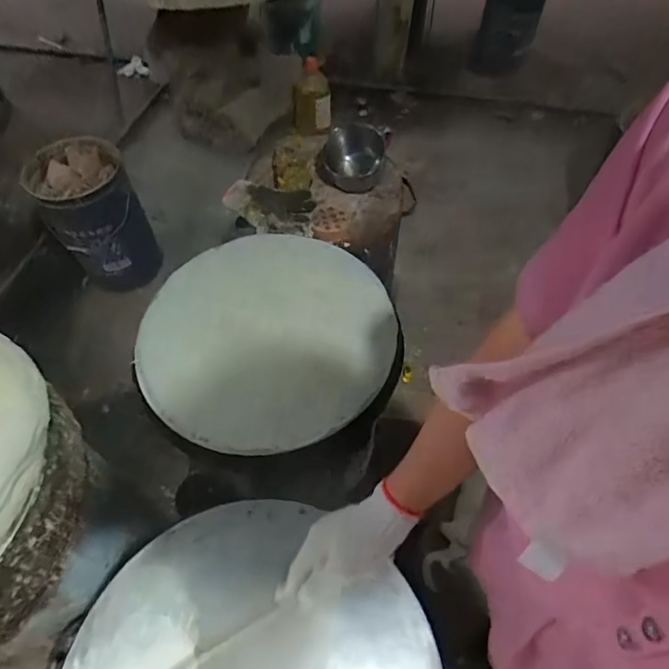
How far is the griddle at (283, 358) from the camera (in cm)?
73.1
